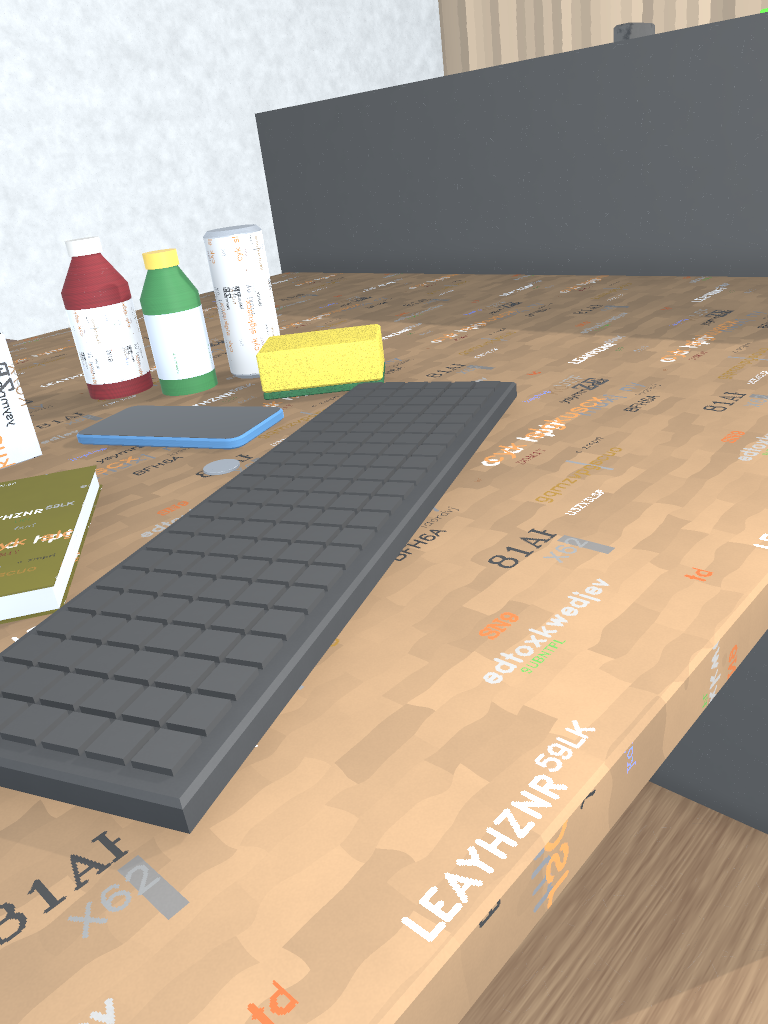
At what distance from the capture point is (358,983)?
196mm

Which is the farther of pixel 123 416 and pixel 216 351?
pixel 216 351

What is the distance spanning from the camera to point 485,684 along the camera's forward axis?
29.6 centimetres

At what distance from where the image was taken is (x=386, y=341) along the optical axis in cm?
83.4

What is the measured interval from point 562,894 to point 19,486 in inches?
38.30

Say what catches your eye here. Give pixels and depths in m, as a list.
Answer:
- sponge [321, 361]: 0.669 m
- bottle [104, 324]: 0.726 m

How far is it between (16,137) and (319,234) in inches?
79.54

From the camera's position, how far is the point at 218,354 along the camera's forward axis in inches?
34.51

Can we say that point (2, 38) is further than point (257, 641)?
Yes

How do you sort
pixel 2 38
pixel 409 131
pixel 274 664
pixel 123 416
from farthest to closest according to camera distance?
pixel 2 38, pixel 409 131, pixel 123 416, pixel 274 664

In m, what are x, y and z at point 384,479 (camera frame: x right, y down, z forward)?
(0.000, -0.018, 0.446)

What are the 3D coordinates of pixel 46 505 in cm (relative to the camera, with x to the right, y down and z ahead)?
(-20.2, -0.4, 47.8)

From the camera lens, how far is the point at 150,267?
699 mm

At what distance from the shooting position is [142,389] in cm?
76.4

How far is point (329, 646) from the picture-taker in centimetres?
32.8

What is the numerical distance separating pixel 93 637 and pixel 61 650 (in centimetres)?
1.3

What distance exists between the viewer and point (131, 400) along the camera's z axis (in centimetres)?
74.0

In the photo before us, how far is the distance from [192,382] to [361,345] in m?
0.172
